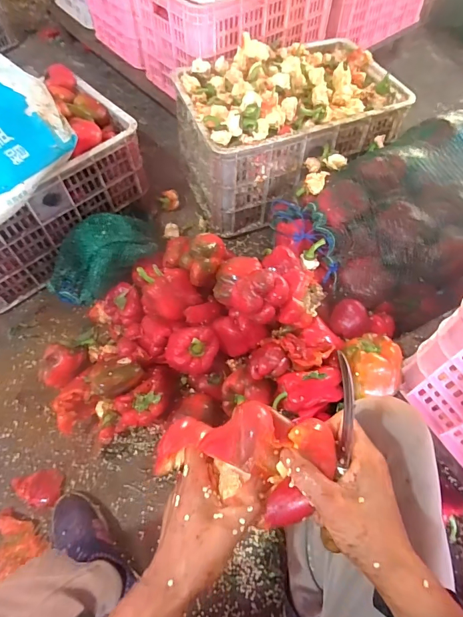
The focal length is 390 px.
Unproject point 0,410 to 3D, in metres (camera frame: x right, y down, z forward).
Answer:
(-0.499, 0.220, 0.832)

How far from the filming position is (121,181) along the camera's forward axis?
94.8 cm

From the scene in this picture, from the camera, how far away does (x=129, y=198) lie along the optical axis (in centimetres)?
101.0

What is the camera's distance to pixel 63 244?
0.918 meters

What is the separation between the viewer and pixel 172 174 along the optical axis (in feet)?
4.040

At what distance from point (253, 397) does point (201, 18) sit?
0.896 meters

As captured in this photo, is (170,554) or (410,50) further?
(410,50)

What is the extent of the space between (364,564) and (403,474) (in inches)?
5.64

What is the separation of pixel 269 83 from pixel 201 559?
920mm

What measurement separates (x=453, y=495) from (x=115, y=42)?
5.338 feet

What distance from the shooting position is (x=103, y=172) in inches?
34.81

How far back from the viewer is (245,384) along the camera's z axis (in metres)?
0.699

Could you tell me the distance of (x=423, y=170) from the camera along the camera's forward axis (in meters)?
0.835

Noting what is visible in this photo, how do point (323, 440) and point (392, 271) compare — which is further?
point (392, 271)

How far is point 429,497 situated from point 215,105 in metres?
0.816

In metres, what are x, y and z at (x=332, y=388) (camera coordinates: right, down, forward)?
(0.175, 0.138, 0.668)

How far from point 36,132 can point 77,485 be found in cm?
68.8

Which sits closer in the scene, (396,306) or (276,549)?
(276,549)

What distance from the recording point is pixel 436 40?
1.544 metres

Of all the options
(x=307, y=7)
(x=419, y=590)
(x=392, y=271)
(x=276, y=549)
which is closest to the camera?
(x=419, y=590)

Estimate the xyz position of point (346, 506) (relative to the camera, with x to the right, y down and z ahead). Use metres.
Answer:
(0.085, 0.146, 0.283)

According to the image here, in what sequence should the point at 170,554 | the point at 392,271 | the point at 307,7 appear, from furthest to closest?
1. the point at 307,7
2. the point at 392,271
3. the point at 170,554

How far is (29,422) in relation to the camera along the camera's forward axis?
82.0 cm
